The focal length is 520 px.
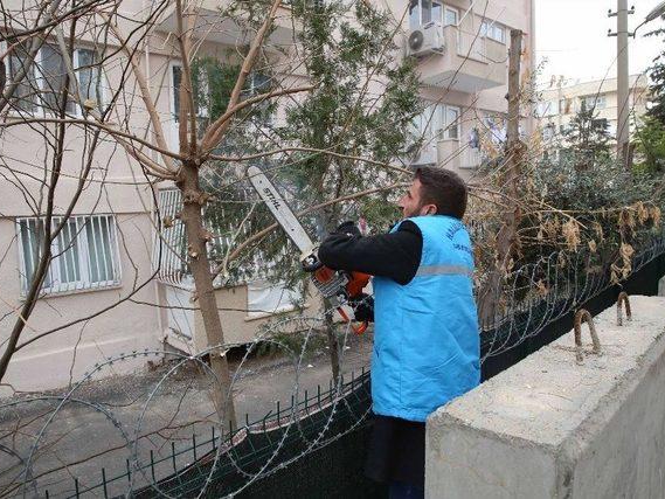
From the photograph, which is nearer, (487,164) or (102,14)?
(102,14)

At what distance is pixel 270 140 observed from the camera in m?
4.65

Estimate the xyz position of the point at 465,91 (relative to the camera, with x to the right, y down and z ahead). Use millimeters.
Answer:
(3475, -4122, 13604)

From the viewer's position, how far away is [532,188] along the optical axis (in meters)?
4.62

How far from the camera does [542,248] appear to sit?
5.48 meters

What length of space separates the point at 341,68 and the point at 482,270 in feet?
7.05

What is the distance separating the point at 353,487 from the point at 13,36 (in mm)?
2412

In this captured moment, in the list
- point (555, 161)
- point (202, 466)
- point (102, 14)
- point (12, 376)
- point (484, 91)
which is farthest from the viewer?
point (484, 91)

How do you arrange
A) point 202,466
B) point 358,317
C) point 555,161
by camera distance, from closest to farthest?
point 202,466
point 358,317
point 555,161

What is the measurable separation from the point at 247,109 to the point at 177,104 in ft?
15.1

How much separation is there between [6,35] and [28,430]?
505 cm

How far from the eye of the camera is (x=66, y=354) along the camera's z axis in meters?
7.47

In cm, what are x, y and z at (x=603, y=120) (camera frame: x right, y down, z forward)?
(476, -226, 921)

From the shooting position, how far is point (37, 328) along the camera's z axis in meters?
7.18

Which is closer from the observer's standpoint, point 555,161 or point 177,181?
point 177,181

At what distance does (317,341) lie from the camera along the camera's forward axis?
483 centimetres

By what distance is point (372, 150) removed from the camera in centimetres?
459

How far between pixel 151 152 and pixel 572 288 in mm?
5831

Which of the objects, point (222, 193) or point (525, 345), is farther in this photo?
point (222, 193)

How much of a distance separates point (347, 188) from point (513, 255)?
2.01 m

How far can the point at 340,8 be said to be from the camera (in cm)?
459

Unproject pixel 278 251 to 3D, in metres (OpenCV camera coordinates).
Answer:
(-0.49, 0.02, 4.70)

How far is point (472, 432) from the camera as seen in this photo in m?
1.37
